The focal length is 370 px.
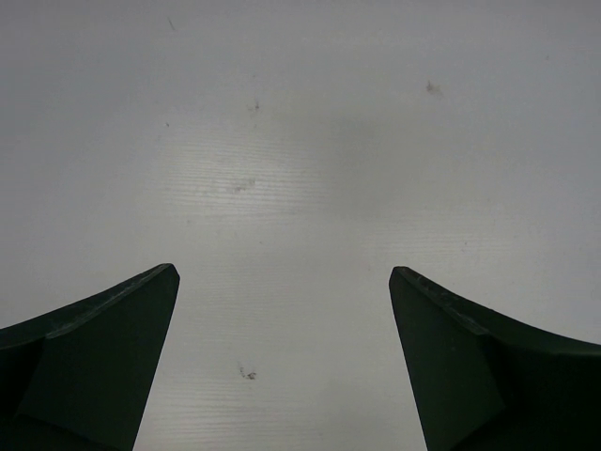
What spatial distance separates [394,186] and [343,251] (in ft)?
0.287

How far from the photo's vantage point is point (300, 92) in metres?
0.393

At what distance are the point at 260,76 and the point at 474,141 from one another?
24.1cm

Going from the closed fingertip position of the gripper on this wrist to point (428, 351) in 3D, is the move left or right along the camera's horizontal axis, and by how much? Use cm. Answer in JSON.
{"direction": "right", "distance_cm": 4.5}

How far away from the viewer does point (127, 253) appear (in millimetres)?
365

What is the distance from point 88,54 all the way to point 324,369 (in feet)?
1.351

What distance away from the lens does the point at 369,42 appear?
0.403 m

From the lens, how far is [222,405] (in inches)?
13.78

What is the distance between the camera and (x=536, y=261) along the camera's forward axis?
1.241ft

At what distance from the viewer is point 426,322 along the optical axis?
10.9 centimetres

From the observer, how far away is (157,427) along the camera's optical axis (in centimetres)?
34.6

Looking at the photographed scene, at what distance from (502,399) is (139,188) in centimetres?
37.2

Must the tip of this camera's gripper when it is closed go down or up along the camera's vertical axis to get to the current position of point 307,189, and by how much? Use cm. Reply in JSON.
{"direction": "up", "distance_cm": 6.0}

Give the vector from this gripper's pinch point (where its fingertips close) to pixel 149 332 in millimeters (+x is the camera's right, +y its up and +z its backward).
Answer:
(-44, -17, 27)

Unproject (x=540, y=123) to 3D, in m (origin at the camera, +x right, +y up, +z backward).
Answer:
(0.268, 0.118, -0.398)

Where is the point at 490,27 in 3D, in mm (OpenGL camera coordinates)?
(220, 231, -411)

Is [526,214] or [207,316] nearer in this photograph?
[207,316]

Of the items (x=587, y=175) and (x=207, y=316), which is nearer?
(x=207, y=316)

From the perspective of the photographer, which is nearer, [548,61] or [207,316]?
[207,316]

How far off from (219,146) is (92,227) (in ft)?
0.499

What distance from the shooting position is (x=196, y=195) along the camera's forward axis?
0.375m

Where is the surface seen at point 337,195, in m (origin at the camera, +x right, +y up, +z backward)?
(0.042, 0.036, -0.380)

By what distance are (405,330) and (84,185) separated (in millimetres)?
362

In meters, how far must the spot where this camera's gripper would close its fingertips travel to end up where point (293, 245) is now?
0.222

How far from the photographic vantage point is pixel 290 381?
0.355 metres
